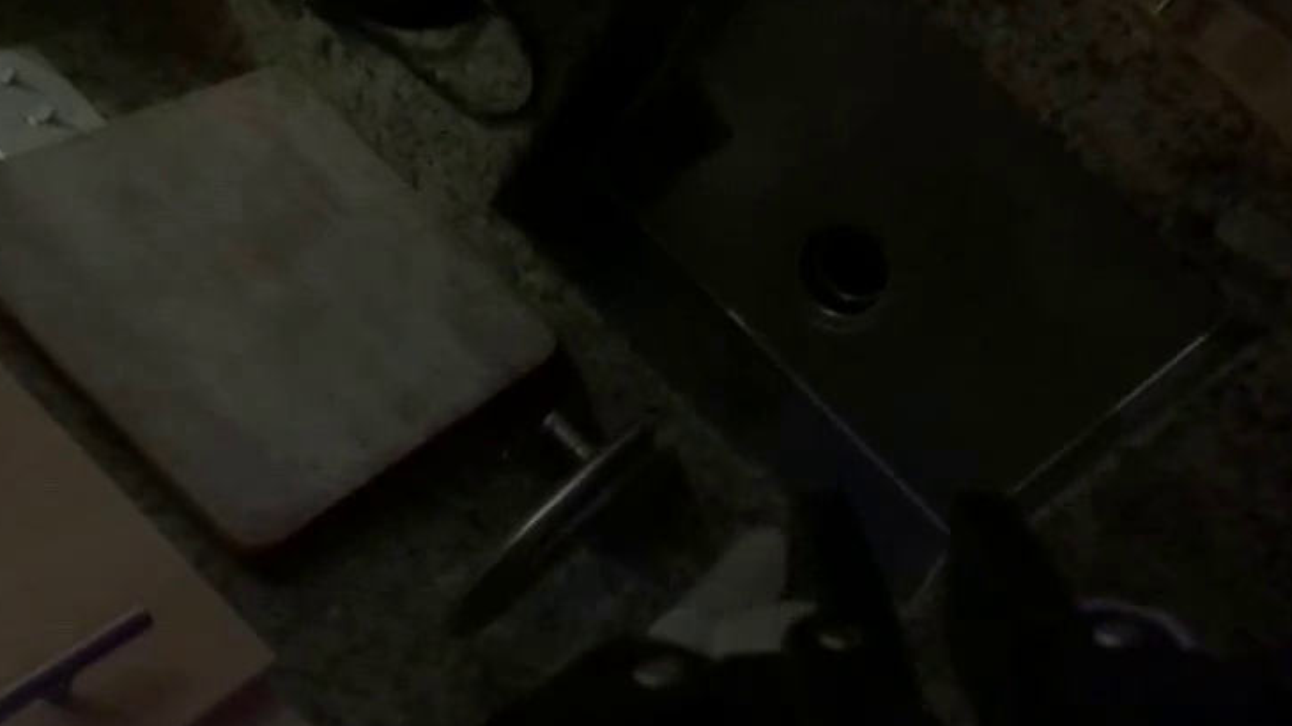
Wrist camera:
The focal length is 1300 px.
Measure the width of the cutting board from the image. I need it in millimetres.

about 395 mm

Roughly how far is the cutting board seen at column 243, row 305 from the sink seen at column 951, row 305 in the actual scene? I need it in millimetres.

about 605 mm

